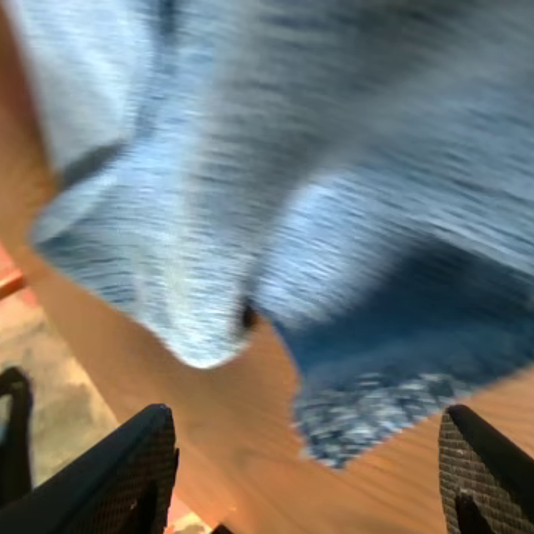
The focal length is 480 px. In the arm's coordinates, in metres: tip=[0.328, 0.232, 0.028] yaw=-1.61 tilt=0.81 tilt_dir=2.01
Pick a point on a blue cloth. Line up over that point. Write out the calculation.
Blue cloth: at (352, 165)
Where the gripper would land: (382, 359)
Error right in the picture ≈ -0.023 m
Error up in the picture ≈ 0.035 m
Picture right, in the arm's axes = (cos(yaw), sin(yaw)) = (cos(-1.61), sin(-1.61)) = (-0.039, -0.999)
Picture up, in the arm's axes = (-sin(yaw), cos(yaw)) = (0.999, -0.039)
Move = error right × picture right + error up × picture up = -0.023 × (-0.039, -0.999) + 0.035 × (0.999, -0.039) = (0.036, 0.022) m
Goal = tip + move = (0.328, 0.232) + (0.036, 0.022) = (0.364, 0.254) m
Distance to move = √(0.036² + 0.022²) = 0.042 m
Lined up before moving (within 0.02 m)? 0.042 ≥ 0.02, so no
